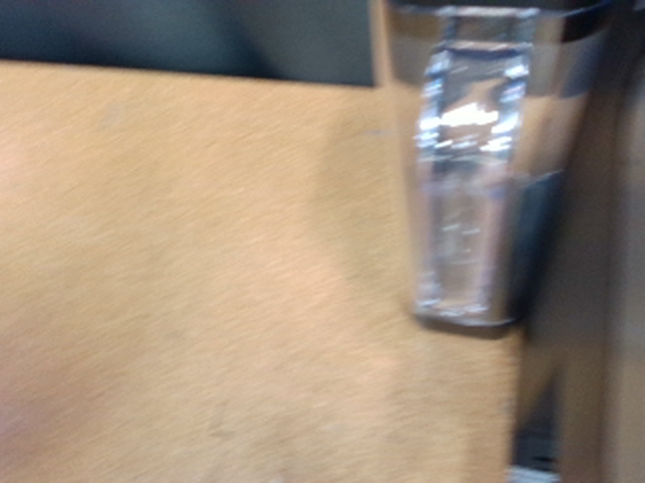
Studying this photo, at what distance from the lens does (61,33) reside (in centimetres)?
60.9

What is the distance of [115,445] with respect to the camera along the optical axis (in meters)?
0.432

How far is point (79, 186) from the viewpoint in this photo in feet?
1.794

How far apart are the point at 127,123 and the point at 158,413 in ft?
0.902

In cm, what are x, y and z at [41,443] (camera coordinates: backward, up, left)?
(-44.1, -14.4, 20.6)

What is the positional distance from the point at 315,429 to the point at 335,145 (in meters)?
0.235

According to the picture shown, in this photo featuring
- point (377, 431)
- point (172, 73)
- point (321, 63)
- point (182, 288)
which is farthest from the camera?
point (172, 73)

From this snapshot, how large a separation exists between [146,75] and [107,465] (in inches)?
14.16

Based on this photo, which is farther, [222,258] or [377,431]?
[222,258]

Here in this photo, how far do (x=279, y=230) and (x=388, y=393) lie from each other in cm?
15.7

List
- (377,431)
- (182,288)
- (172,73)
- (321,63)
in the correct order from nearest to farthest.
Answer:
(377,431)
(182,288)
(321,63)
(172,73)

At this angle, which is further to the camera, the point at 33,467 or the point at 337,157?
the point at 337,157

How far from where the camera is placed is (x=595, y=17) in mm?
189

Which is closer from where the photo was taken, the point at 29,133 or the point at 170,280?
the point at 170,280

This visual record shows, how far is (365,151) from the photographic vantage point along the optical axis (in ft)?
1.694

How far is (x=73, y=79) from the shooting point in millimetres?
611

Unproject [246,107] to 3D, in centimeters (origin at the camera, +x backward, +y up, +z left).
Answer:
(-55.9, 12.1, 7.8)

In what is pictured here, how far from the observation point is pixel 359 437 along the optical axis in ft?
1.343

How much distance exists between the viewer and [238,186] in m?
0.520

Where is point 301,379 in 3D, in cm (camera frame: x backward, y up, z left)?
(-43.4, -9.7, 2.2)

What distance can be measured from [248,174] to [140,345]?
6.50 inches

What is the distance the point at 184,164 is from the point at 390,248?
0.201 m

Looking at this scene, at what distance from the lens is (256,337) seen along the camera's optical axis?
1.489ft
